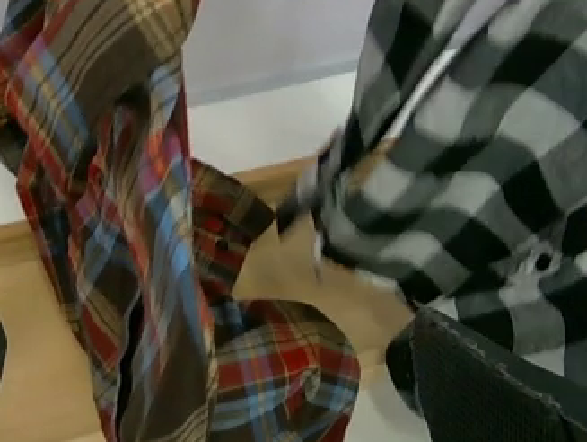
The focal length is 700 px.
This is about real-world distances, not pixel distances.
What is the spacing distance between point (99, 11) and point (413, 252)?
308mm

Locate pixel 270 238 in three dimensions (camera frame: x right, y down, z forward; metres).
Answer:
(-0.026, 0.018, 0.731)

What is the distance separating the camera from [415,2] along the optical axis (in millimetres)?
388

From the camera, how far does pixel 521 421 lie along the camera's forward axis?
10.1 centimetres

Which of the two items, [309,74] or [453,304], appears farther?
[309,74]

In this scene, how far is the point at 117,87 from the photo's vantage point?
0.783 ft

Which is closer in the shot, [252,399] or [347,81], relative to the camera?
[252,399]

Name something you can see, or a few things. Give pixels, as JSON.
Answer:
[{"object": "tartan shirt", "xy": [135, 256]}]

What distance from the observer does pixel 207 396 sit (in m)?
0.230

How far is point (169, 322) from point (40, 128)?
0.338 feet

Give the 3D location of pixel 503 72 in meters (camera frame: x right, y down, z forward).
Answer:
(0.109, -0.078, 0.387)

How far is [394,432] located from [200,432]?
1.391 feet

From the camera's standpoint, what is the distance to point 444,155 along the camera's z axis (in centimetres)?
42.4

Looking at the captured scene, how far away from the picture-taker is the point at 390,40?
40.8 cm

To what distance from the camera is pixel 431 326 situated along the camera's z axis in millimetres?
141

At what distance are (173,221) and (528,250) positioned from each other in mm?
299

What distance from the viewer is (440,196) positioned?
449 millimetres

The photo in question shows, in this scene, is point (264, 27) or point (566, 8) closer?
point (566, 8)
